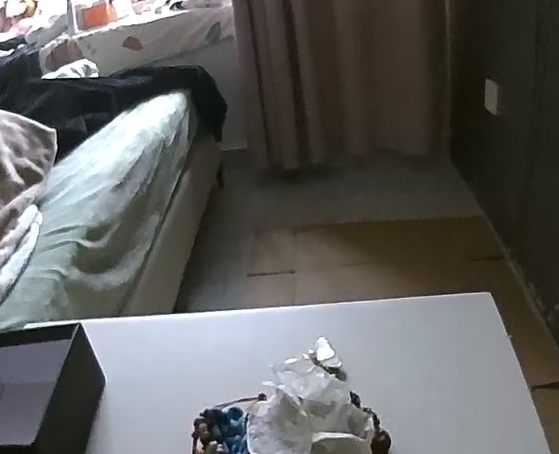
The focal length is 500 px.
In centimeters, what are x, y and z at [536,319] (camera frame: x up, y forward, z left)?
(-18.1, 99.2, -57.3)

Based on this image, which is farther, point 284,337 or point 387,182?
point 387,182

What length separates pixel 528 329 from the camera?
964 mm

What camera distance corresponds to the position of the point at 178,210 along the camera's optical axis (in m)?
1.116

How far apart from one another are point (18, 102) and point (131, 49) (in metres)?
0.611

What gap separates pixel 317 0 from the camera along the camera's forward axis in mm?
1481

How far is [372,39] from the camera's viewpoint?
1543 mm

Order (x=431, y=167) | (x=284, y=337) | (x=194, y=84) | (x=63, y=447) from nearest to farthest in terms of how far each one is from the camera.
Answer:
(x=63, y=447)
(x=284, y=337)
(x=194, y=84)
(x=431, y=167)

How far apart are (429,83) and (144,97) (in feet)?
2.984

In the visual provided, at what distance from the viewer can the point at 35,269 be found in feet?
1.879

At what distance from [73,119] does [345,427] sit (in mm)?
1003

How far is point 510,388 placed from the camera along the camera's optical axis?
0.302m

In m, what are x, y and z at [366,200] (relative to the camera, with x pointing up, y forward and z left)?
(0.088, 1.562, -0.271)

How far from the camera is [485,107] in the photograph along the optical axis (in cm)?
131.6

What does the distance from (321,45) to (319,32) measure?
0.148 ft

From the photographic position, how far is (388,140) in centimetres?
171.4

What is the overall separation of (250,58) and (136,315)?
1039 millimetres

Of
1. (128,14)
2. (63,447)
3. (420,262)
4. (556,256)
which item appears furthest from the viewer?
(128,14)

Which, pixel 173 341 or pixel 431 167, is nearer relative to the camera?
pixel 173 341

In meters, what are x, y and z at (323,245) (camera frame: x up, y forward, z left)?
(-0.049, 1.360, -0.120)

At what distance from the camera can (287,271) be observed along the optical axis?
49.95 inches

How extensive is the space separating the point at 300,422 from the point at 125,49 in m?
1.707
